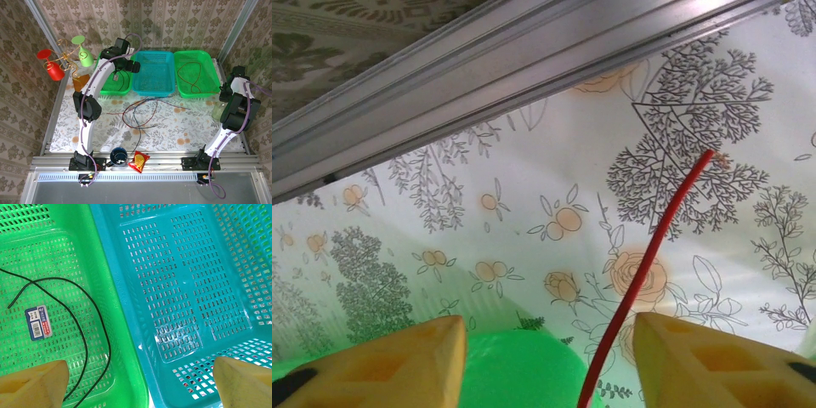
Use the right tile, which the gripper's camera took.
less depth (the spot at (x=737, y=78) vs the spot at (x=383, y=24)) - the spot at (x=737, y=78)
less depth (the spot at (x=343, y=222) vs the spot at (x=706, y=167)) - the spot at (x=706, y=167)
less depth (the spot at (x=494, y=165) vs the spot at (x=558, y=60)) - the spot at (x=558, y=60)
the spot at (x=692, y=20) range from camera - 122 millimeters
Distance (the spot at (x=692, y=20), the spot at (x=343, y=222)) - 218 millimeters
